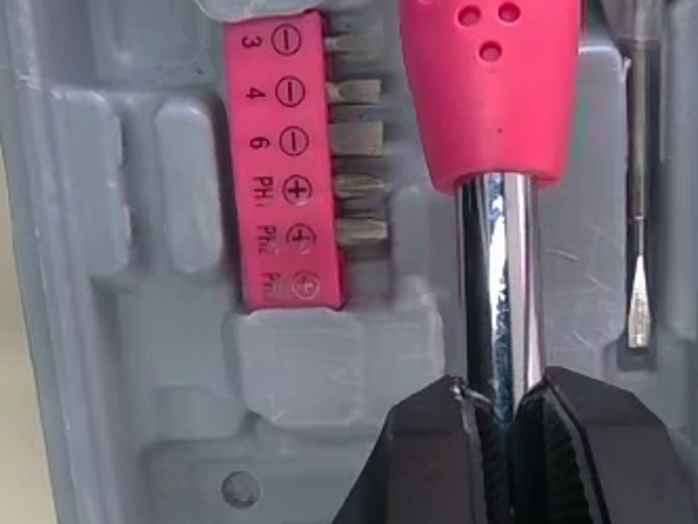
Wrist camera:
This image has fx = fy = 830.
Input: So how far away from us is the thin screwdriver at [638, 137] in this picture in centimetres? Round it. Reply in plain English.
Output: The thin screwdriver at [638, 137] is at a depth of 13 centimeters.
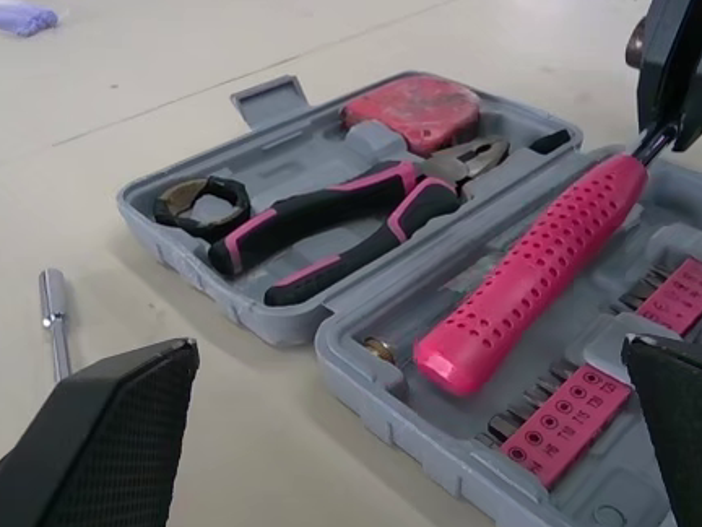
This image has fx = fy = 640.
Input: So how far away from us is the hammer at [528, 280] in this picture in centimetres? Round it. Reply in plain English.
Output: The hammer at [528, 280] is at a depth of 20 centimeters.
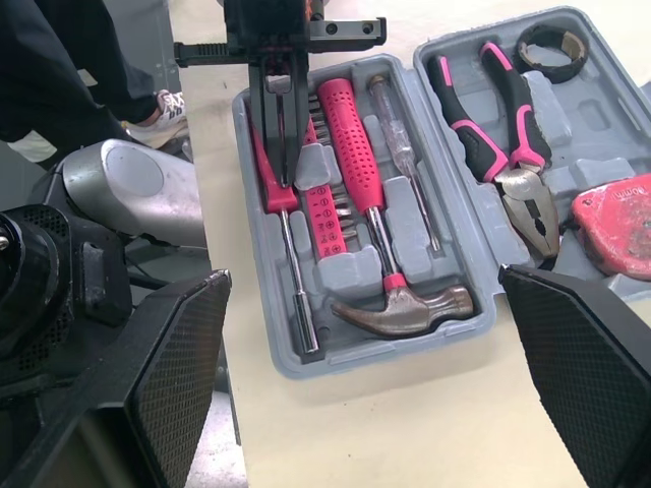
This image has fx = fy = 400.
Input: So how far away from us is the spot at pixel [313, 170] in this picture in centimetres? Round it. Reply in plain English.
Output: The spot at pixel [313, 170] is at a depth of 25 centimeters.
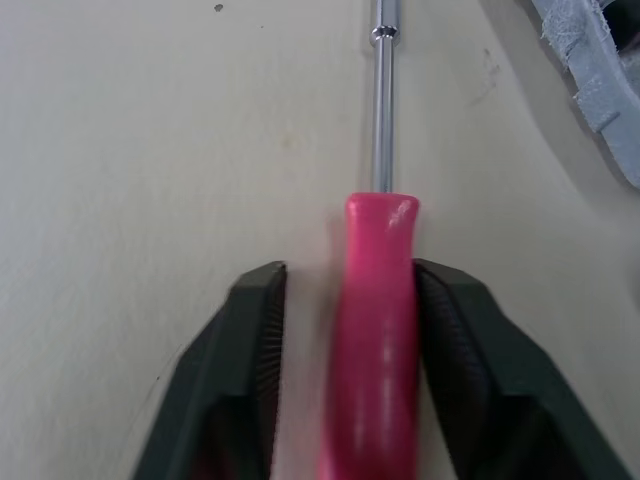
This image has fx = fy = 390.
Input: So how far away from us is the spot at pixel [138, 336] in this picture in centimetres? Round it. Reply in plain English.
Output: The spot at pixel [138, 336] is at a depth of 10 centimeters.
